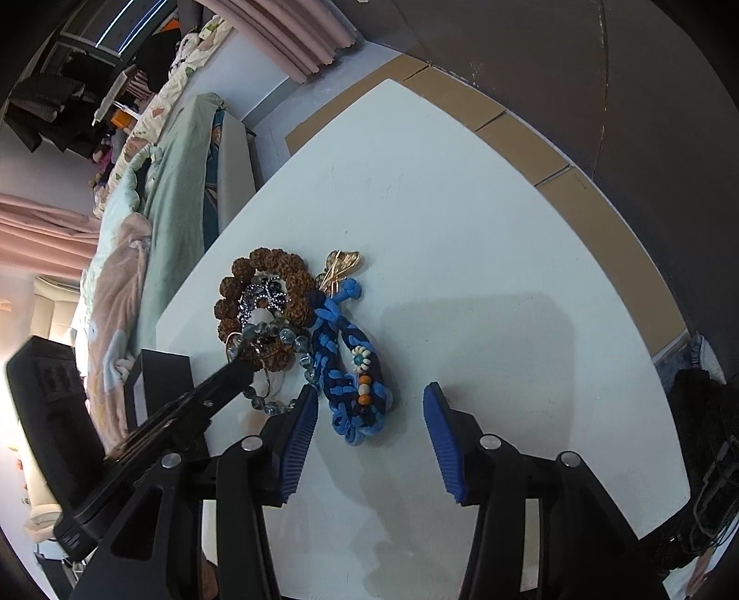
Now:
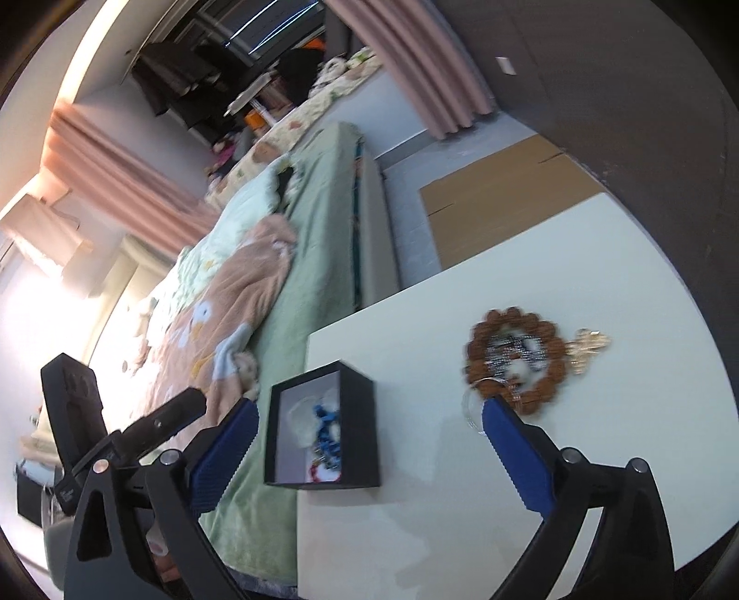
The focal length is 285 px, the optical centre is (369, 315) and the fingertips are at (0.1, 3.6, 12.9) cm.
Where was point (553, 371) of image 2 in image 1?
[291, 313]
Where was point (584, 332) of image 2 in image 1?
[332, 255]
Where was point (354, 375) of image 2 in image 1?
[163, 358]
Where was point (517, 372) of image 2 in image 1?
[259, 322]
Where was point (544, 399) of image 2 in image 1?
[289, 348]
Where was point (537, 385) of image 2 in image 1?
[279, 333]
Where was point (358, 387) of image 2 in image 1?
[166, 368]
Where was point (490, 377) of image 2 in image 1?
[236, 333]
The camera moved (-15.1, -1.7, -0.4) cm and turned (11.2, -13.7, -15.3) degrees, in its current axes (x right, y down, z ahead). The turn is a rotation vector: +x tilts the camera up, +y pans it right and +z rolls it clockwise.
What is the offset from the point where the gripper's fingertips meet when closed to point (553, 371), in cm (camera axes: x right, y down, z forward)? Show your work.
Match in image 1: (291, 313)
Lens distortion: too large to triangulate
Estimated depth ≈ 18.4 cm
Right of the camera ≈ 14.3 cm
Down from the camera ≈ 4.3 cm
From the fingertips = (right, down, depth) − fingertips = (14.3, 4.3, 18.4) − (0.1, 3.6, 12.9) = (14.2, 0.7, 5.5) cm
If I closed now, would that point be between the fingertips? no
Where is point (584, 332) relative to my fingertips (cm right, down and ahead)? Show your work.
Match in image 1: (332, 255)
Lens distortion: too large to triangulate
Estimated depth ≈ 18.8 cm
Right of the camera ≈ 18.0 cm
Down from the camera ≈ 1.4 cm
From the fingertips = (right, down, depth) − fingertips = (18.0, 1.4, 18.8) − (0.1, 3.6, 12.9) = (17.9, -2.2, 5.9) cm
If I closed now, would that point be between the fingertips? no
